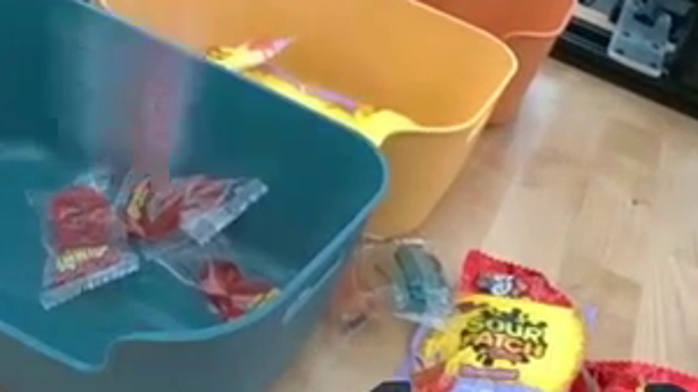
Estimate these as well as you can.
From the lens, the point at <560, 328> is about 13 in away.
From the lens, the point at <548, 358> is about 12 in away.
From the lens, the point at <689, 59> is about 25 in away.
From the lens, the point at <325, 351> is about 13 in away.
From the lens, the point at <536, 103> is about 23 in away.
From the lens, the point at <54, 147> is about 15 in away.
